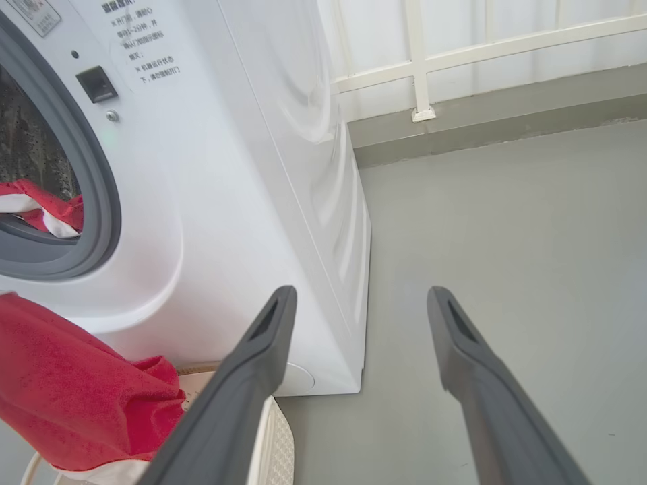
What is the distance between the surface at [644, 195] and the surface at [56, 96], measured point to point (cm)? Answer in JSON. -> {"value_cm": 89.6}
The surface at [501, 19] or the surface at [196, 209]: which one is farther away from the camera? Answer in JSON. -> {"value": "surface at [501, 19]"}
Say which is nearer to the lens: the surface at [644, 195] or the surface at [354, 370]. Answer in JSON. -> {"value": "surface at [354, 370]"}
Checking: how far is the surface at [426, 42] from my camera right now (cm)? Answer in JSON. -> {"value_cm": 88.3}
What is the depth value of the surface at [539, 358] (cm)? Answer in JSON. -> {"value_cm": 43.7}
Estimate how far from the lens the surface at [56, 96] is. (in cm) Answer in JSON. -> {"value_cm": 25.3}
